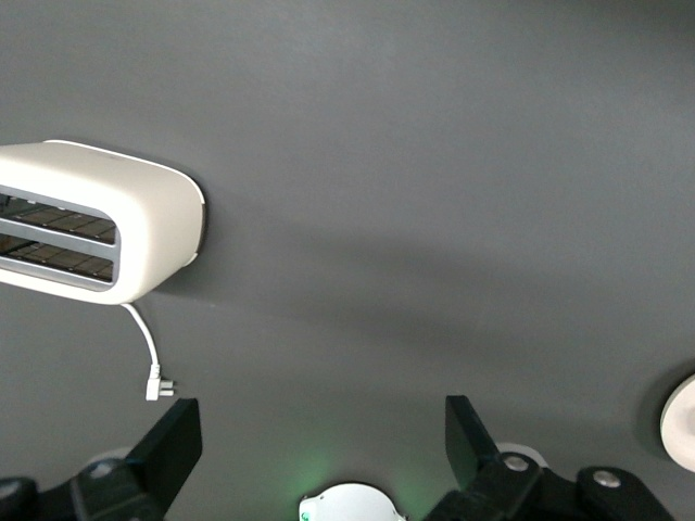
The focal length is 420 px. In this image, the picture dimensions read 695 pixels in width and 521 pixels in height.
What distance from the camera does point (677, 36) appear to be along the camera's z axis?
0.473 m

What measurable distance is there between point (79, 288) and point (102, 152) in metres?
0.195

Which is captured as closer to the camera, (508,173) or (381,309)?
(508,173)

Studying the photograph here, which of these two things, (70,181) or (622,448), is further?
(622,448)

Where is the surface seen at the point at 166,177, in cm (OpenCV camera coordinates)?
(-22.2, -10.6, 50.6)

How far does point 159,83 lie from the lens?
515 mm

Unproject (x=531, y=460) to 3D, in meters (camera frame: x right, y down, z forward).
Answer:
(0.047, 0.051, 0.108)

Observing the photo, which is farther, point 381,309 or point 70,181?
point 381,309

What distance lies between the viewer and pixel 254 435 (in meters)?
0.680

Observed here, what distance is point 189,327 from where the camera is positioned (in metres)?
0.622

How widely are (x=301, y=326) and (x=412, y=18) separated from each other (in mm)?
420

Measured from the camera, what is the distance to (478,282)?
578 mm

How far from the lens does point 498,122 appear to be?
1.678 feet

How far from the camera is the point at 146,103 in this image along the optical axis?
0.523m

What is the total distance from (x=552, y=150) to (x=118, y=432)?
2.558 feet

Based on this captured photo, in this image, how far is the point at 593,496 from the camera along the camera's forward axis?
0.302ft

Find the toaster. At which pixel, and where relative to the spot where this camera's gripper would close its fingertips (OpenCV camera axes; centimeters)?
(92, 228), offset (-26.3, -10.1, 27.9)

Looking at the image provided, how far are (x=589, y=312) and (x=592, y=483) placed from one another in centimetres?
56.3
